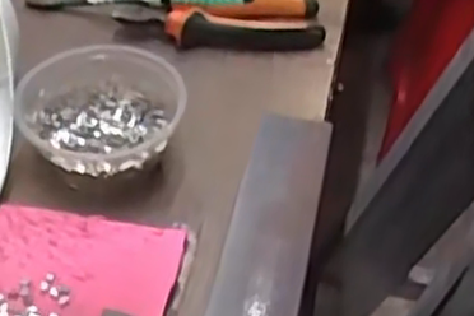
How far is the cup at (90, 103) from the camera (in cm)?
56.6
